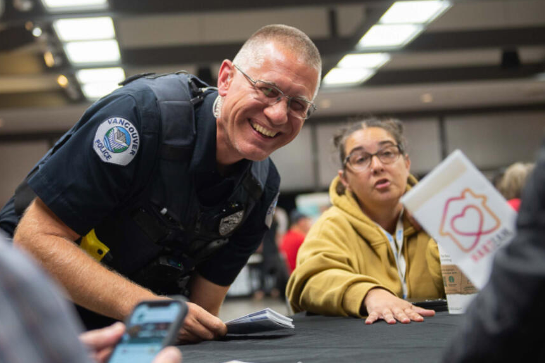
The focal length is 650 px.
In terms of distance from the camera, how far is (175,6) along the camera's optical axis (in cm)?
492

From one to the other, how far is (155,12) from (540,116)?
304 inches

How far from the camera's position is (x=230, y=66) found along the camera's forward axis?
202 centimetres

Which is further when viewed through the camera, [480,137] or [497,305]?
[480,137]

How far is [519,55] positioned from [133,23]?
481 cm

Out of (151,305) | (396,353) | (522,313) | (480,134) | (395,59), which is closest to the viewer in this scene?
(522,313)

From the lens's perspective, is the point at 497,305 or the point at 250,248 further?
the point at 250,248

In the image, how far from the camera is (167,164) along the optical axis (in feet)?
5.79

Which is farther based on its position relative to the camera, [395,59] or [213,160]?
[395,59]

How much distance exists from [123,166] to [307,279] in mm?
804

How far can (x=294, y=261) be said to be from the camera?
5.91 m

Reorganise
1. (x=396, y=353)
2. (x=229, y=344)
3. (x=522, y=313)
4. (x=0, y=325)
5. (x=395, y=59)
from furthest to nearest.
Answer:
1. (x=395, y=59)
2. (x=229, y=344)
3. (x=396, y=353)
4. (x=522, y=313)
5. (x=0, y=325)

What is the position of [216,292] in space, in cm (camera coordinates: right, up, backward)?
(-18, -36, -210)

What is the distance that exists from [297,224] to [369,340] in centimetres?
646

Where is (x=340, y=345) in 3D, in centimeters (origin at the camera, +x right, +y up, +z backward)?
(14, -35, -140)

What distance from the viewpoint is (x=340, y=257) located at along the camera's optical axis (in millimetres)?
2160

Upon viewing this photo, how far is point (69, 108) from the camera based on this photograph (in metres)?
8.41

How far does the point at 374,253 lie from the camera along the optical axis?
7.67 ft

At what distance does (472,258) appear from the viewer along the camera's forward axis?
847 millimetres

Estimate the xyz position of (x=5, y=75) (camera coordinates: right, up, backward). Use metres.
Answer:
(-2.88, 1.14, -6.88)

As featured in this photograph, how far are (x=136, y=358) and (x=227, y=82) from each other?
1.32 meters

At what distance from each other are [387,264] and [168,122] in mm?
999

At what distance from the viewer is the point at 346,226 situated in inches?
91.1
